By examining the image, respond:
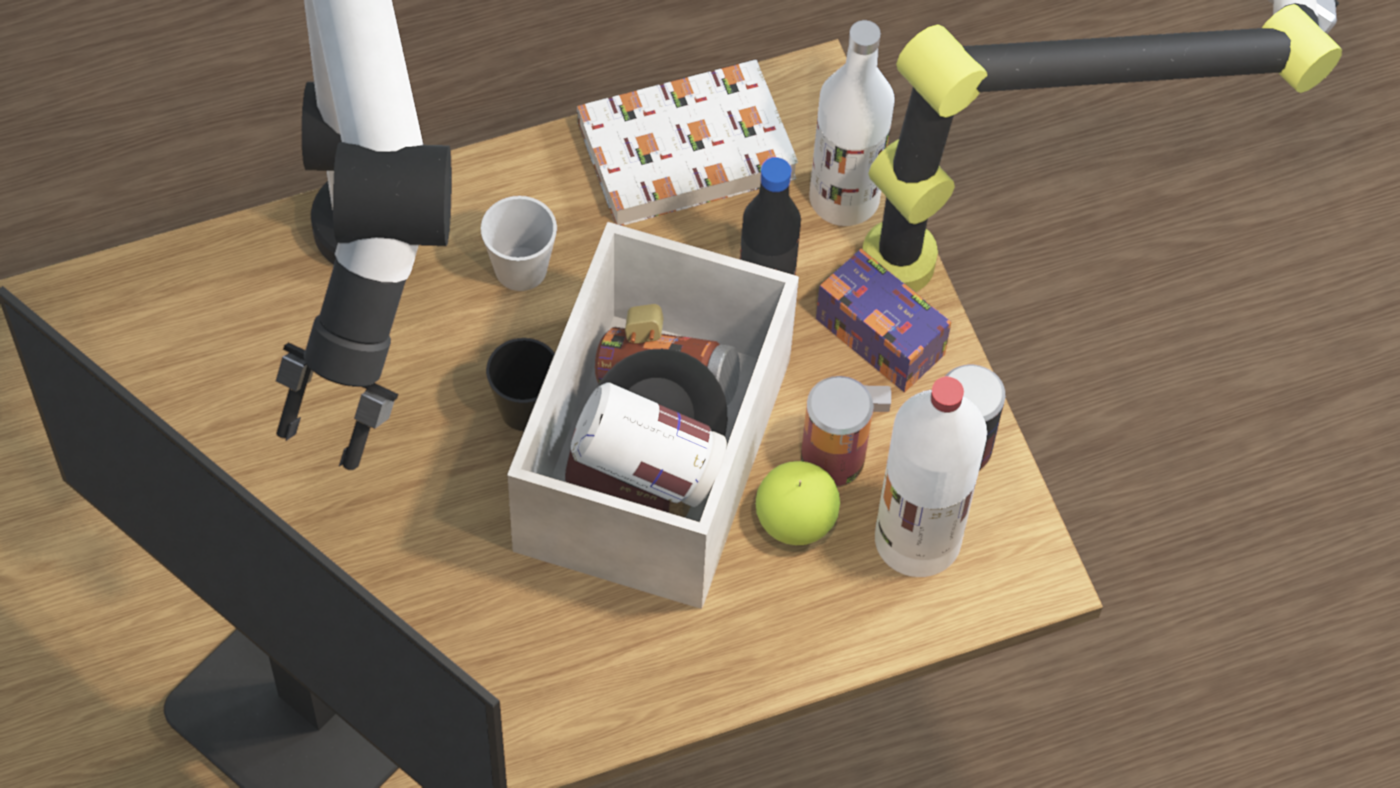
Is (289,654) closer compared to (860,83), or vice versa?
(289,654)

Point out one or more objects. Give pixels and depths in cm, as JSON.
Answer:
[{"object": "jar", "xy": [648, 445], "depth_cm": 286.5}, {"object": "bottle", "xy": [851, 132], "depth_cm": 306.8}]

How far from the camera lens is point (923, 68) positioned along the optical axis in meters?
2.883

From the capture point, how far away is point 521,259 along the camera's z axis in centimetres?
310.0

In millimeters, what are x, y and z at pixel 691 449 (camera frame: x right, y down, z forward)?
(-8, 53, 2877)

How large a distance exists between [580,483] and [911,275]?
0.429 metres

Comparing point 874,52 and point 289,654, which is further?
point 874,52

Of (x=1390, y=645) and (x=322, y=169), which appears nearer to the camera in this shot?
(x=322, y=169)

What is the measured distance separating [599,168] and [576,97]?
1.030 metres

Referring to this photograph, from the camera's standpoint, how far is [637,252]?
3.034m

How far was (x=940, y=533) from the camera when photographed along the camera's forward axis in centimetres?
294.5

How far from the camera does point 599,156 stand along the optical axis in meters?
3.221

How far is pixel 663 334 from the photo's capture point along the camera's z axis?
119.49 inches

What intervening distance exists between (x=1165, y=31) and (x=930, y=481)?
166.1 centimetres

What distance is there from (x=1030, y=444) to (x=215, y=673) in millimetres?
1407

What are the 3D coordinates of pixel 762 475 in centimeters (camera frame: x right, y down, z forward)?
(6.4, 8.3, 308.0)

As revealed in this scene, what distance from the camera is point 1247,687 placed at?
12.597 ft

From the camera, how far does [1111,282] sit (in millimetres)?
4122
